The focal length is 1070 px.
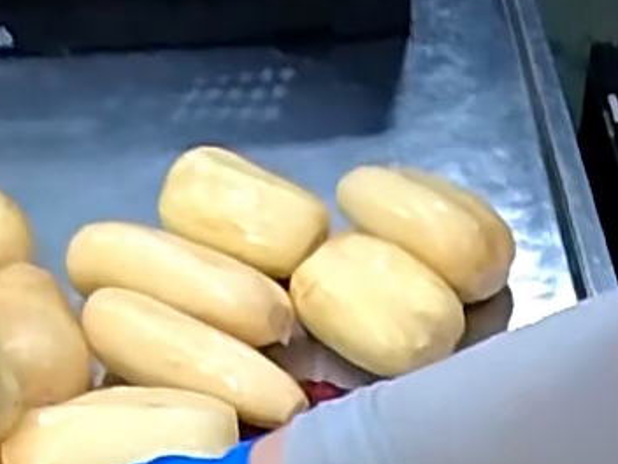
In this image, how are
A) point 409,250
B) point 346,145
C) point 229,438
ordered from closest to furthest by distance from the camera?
point 229,438 → point 409,250 → point 346,145

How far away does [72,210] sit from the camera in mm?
903

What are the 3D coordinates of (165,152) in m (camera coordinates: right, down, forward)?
(-0.122, -0.067, 0.937)

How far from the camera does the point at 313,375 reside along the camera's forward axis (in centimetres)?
71.2

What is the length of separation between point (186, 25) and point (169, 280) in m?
0.429

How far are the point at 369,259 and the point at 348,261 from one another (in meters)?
0.014

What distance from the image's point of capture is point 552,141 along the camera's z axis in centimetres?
88.4

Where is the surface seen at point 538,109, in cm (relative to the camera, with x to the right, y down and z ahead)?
(19.9, -10.5, 94.1)

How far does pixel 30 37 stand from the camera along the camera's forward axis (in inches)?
42.48

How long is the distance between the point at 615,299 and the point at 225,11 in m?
0.704

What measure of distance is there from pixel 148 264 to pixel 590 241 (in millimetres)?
329

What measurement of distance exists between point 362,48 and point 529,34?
158 millimetres

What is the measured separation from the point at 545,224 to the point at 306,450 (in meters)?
0.418

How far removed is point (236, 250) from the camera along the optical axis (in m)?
0.760

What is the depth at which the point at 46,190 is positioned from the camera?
922mm

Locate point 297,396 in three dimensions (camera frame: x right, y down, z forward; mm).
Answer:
(-7, 100, 645)

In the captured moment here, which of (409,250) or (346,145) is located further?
(346,145)

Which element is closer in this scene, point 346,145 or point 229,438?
point 229,438

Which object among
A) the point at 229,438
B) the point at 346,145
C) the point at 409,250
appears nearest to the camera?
the point at 229,438

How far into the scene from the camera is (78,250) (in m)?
0.747

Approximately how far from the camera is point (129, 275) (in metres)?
0.714

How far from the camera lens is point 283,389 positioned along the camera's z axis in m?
0.647
